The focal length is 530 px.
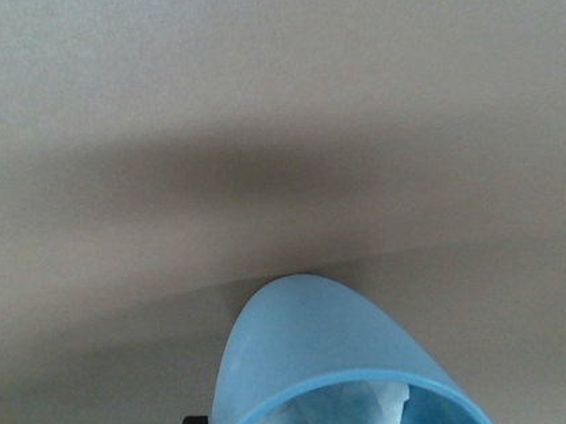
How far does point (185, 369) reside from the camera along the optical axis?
0.748 ft

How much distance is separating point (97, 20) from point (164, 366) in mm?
142

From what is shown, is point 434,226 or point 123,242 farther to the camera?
point 434,226

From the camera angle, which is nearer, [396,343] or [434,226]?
[396,343]

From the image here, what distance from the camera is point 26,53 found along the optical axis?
0.595ft

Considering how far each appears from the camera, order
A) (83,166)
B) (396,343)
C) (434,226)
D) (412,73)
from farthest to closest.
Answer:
(434,226) → (412,73) → (83,166) → (396,343)

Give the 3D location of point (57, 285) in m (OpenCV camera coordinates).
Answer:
(-0.092, 0.030, 0.205)

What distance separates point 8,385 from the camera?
0.211 meters

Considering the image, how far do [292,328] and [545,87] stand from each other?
155 mm

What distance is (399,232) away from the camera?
234mm

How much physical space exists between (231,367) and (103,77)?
113 millimetres

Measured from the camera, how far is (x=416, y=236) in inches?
9.31

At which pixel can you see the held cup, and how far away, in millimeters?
(316, 335), 149 millimeters

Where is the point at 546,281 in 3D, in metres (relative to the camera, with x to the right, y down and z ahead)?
(0.127, 0.034, 0.259)

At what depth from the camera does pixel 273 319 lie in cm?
17.6

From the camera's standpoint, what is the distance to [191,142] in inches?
7.99

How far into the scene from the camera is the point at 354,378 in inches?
4.88

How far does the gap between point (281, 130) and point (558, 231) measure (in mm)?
142
